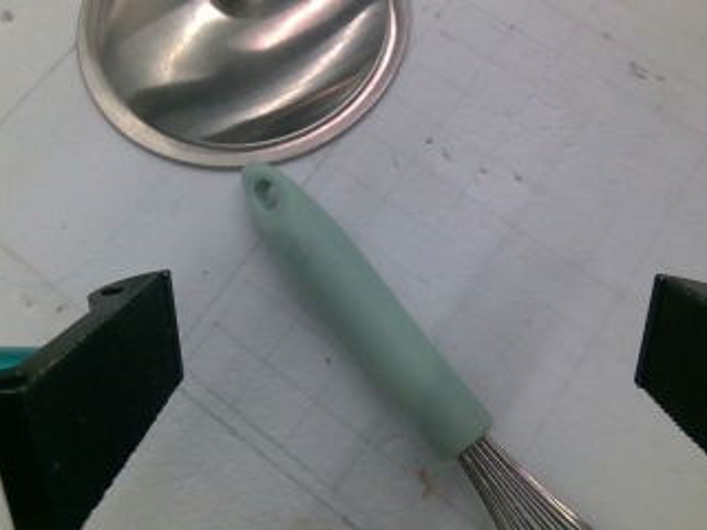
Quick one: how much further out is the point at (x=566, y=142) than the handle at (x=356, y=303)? 0.030 meters
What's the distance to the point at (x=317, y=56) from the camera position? 0.202 meters
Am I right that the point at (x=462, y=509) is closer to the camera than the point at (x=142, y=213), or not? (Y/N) Y
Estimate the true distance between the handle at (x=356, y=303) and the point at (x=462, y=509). 0.079 meters
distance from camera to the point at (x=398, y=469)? 0.167 meters
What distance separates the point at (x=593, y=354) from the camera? 0.174 meters
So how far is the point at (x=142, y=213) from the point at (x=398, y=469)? 0.140 meters
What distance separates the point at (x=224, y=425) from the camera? 0.173 meters
